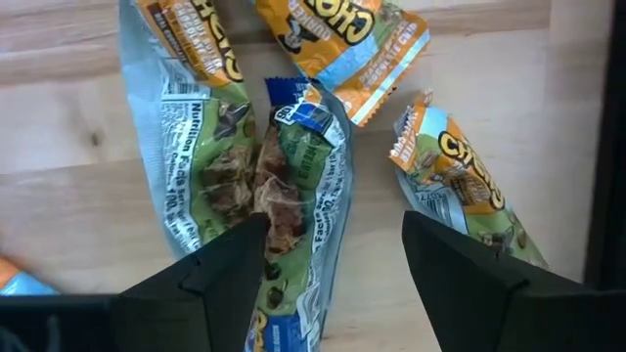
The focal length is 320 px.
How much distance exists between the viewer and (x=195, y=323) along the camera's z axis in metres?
0.055

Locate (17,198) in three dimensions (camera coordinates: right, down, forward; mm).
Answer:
(-118, 9, 126)

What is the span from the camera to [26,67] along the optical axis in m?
0.115

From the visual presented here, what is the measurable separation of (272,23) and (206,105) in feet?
0.108

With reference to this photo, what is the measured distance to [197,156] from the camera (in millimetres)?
105

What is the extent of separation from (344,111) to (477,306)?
0.229 ft

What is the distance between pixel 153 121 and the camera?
0.104 metres

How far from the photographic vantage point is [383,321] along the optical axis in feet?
0.493

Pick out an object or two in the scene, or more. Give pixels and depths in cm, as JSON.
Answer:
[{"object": "bar", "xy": [302, 210], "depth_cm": 11.0}, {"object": "greenish-brown bars", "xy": [292, 186], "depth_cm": 10.8}]

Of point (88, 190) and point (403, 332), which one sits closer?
point (88, 190)

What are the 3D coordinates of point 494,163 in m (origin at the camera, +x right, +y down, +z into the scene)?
(0.078, -0.005, 0.135)

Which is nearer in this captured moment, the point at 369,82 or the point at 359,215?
the point at 369,82

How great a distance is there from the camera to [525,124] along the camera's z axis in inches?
5.20

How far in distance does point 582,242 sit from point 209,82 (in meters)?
0.176

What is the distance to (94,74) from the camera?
11.6 centimetres

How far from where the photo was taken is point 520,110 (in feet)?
0.428

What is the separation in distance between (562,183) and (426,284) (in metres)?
0.096

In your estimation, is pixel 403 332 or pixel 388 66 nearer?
pixel 388 66
